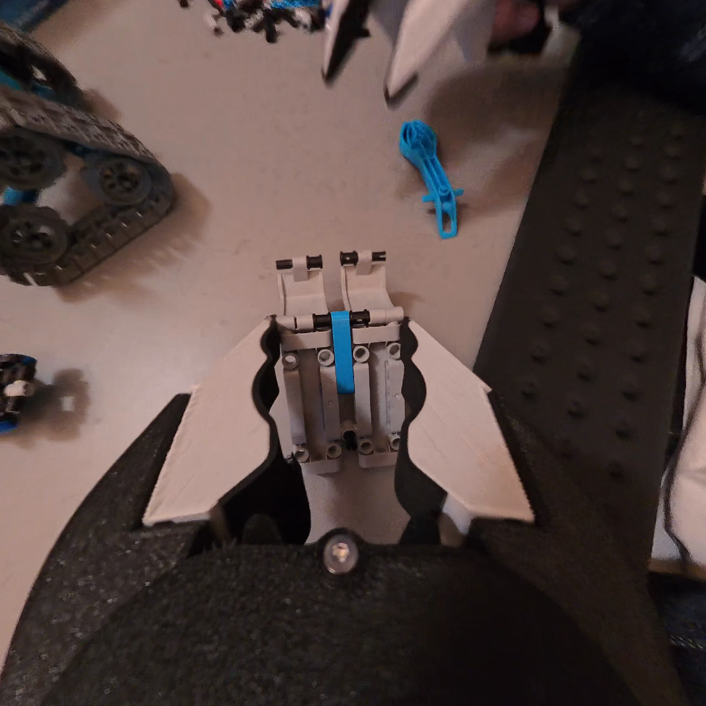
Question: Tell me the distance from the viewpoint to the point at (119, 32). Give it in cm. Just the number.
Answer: 26.6

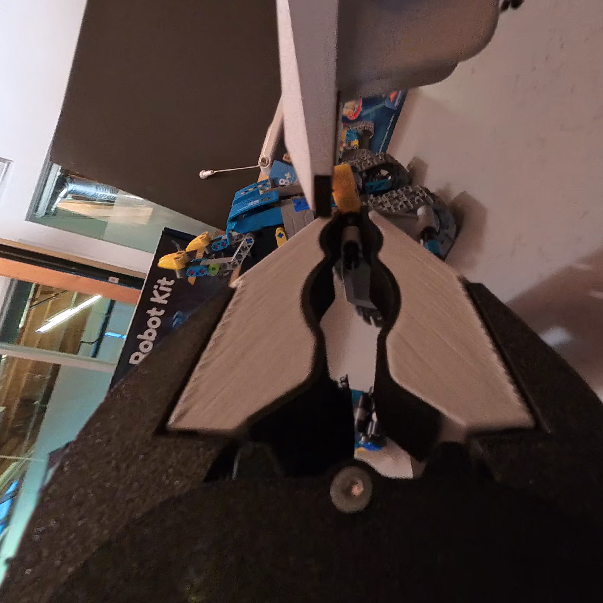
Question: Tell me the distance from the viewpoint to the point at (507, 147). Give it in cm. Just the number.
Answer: 21.9

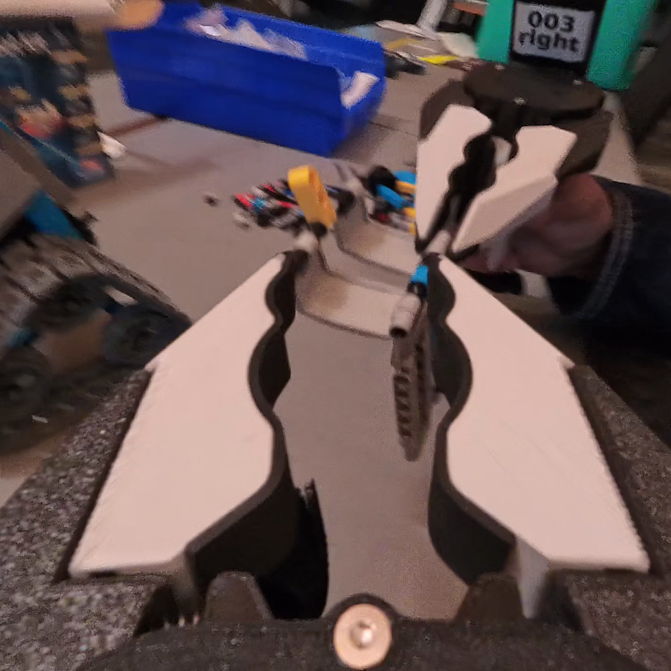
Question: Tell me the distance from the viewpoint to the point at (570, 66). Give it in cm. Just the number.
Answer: 26.3

